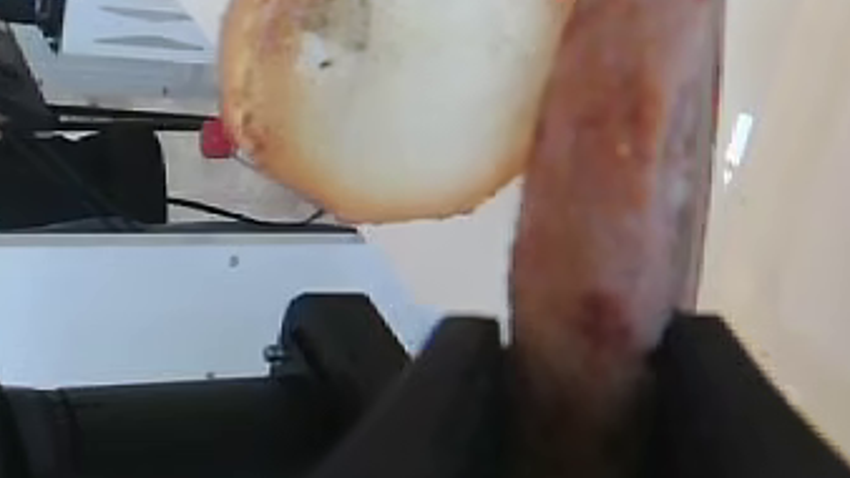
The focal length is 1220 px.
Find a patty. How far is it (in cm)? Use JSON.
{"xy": [624, 159], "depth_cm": 11.0}
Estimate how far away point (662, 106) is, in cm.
11.2
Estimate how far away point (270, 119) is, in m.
0.290
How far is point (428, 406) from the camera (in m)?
0.098
